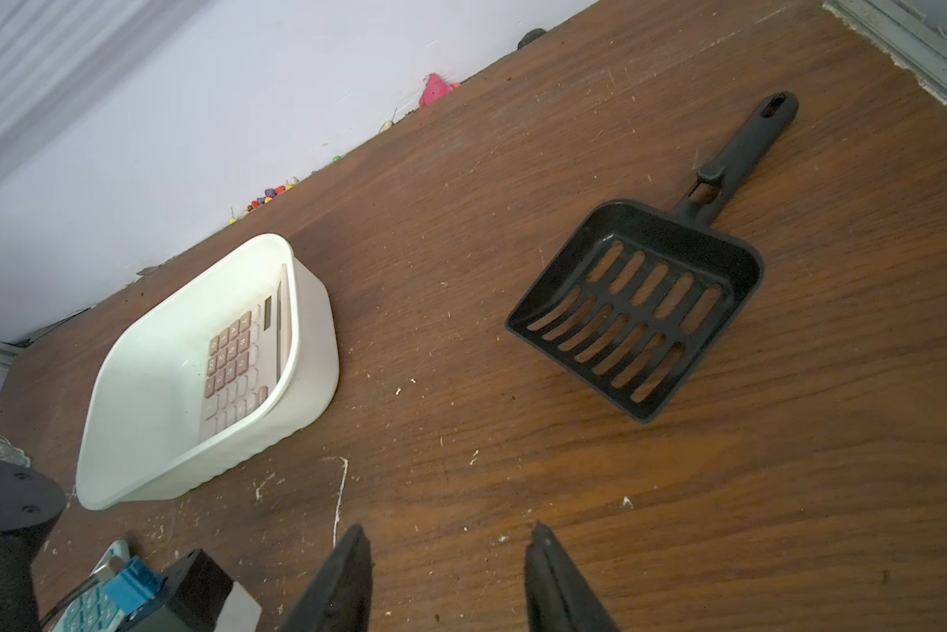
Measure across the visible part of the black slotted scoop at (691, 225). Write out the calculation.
True span ≈ 22.0 cm
Edges: (575, 374), (794, 96)
Apparent span = sqrt((794 - 575)^2 + (374 - 96)^2) = 354 px
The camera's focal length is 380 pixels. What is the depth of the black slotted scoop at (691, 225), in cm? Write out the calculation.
Depth = focal length * true span / apparent span = 380 * 22.0 / 354 = 23.6 cm
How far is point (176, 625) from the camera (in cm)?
15.4
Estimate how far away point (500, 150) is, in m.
0.351
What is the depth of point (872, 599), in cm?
16.1
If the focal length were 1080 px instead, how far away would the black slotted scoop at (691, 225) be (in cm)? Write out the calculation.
Depth = focal length * true span / apparent span = 1080 * 22.0 / 354 = 67.1 cm
